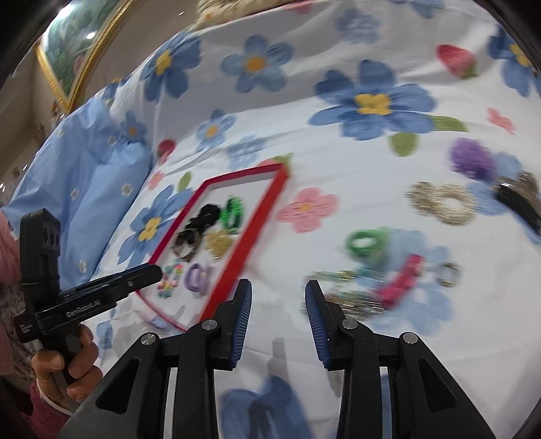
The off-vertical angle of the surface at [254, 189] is 89 deg.
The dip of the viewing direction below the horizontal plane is 42 deg.
